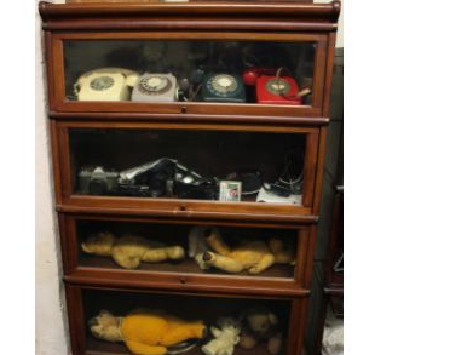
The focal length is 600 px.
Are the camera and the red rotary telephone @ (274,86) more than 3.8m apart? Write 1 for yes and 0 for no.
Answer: 0
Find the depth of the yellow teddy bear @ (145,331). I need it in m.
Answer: 2.15m.
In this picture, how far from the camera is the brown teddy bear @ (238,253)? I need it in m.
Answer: 2.07m.
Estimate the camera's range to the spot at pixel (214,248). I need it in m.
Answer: 2.08m.
